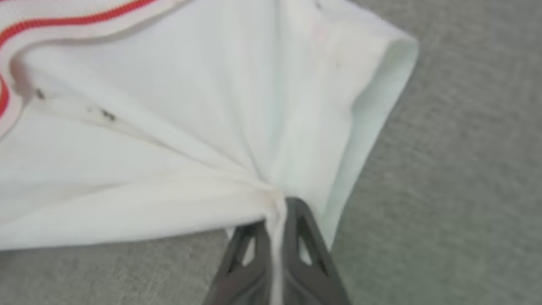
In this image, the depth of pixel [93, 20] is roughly 13.9cm.
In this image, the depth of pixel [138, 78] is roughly 13.6cm.
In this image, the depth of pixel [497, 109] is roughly 12.3cm.
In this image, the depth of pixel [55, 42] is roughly 14.0cm.
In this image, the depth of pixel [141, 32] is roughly 13.6cm.
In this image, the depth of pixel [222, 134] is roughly 12.9cm.
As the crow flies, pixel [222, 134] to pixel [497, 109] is 8.2cm.
